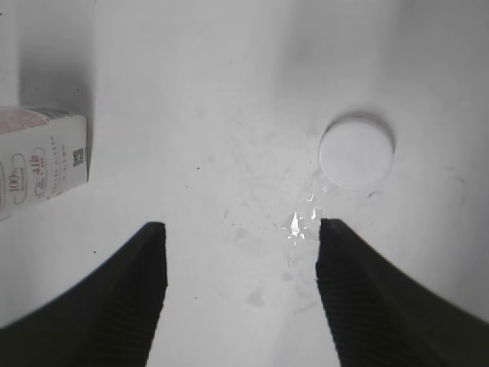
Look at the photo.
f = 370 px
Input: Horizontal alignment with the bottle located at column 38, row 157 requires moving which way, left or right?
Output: left
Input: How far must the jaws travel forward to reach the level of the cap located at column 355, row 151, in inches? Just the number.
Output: 3.6
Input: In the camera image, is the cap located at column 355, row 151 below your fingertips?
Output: No
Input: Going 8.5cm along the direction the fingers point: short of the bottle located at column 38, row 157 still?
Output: Yes
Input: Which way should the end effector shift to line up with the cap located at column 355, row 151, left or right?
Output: right
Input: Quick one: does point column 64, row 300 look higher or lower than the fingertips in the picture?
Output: Lower
